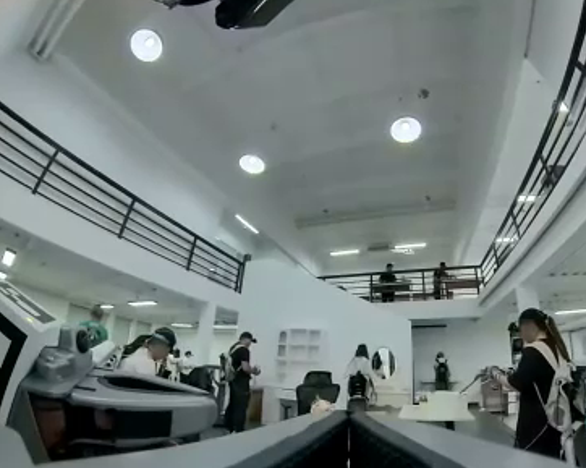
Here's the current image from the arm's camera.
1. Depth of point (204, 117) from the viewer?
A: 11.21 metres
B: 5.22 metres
B
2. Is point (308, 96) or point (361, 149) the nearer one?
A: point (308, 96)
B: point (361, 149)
A
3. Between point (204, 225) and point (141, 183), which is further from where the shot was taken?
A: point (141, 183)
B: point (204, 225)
B
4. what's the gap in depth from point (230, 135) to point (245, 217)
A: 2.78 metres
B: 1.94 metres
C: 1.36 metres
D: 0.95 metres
B
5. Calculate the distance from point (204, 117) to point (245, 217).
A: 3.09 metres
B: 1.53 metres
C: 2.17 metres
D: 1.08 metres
A
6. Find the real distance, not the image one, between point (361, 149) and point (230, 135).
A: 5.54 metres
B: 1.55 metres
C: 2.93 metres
C
